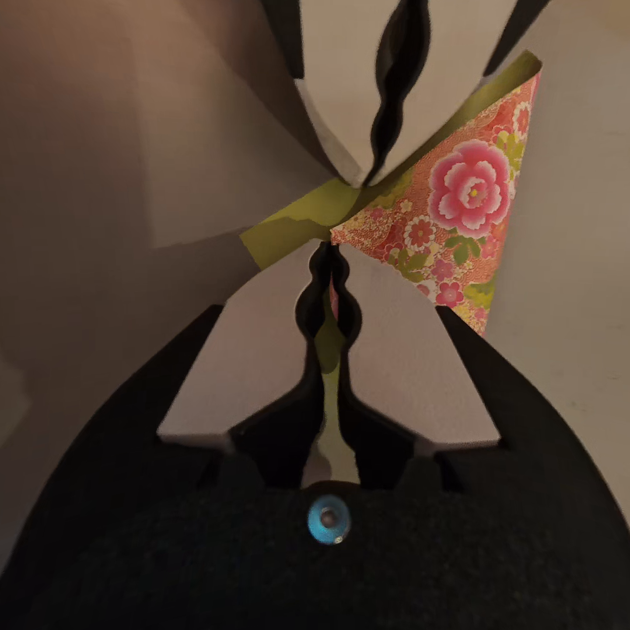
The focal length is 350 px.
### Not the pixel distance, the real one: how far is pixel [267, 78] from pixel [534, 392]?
About 5.4in apart.

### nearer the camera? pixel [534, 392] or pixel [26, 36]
Pixel [534, 392], I think.

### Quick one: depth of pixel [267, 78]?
5.1in from the camera.

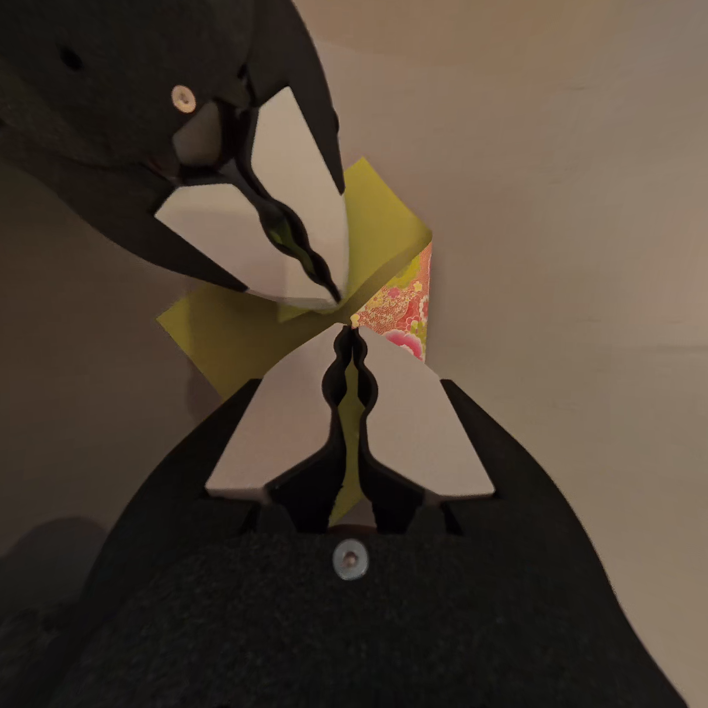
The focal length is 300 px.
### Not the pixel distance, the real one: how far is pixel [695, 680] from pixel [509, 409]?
About 7.5in apart.

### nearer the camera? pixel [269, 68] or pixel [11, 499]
Pixel [269, 68], I think.

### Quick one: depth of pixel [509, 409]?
6.9in from the camera.

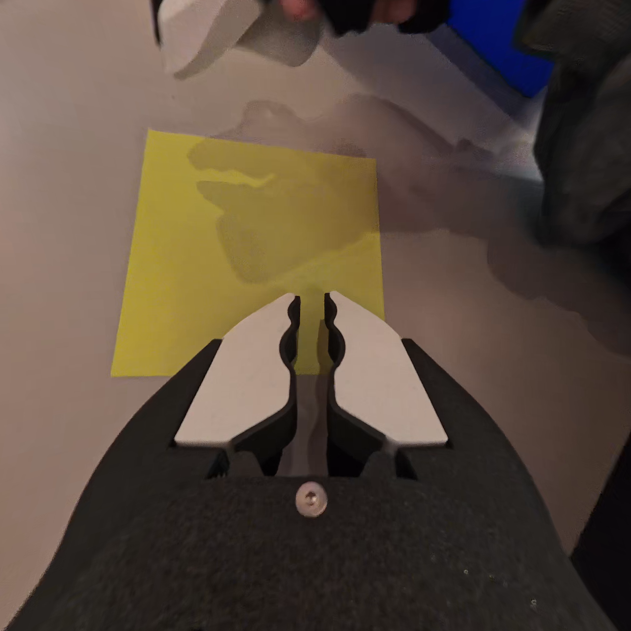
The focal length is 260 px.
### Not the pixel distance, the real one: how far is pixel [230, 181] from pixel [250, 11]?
About 3.4in apart.

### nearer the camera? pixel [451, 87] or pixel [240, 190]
Pixel [240, 190], I think.

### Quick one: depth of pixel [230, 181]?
6.8in from the camera.

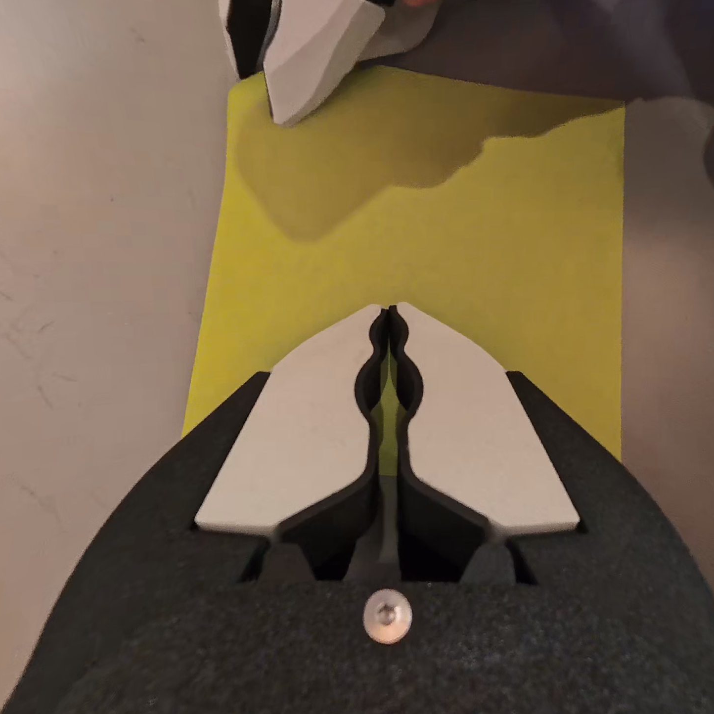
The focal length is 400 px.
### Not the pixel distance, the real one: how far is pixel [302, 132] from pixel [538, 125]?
About 3.7in apart.

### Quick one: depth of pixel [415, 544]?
5.4in from the camera.

